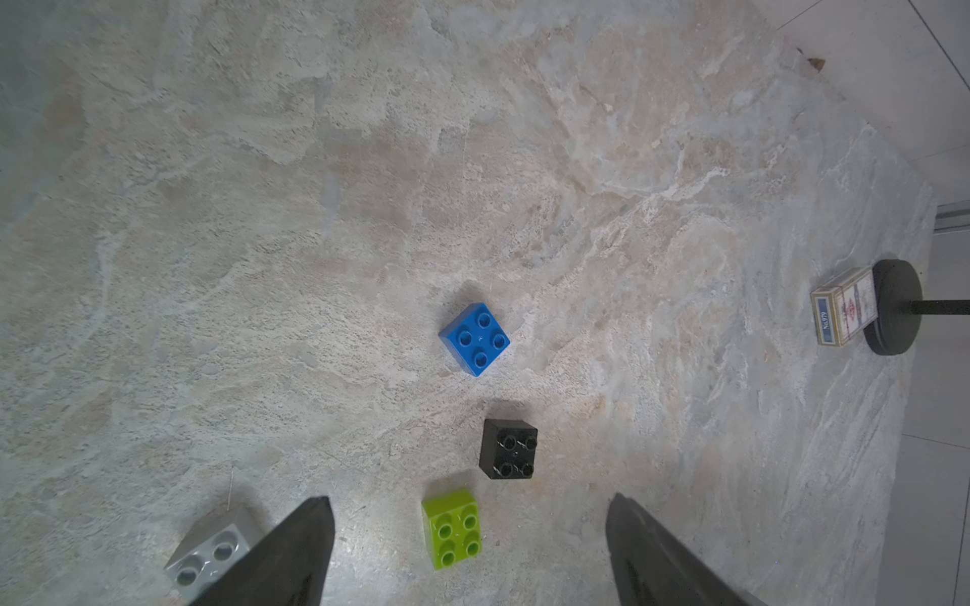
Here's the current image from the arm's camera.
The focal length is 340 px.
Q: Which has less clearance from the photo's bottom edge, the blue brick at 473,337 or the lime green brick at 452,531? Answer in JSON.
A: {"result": "the lime green brick"}
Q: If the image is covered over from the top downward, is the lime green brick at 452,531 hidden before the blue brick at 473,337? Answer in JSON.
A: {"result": "no"}
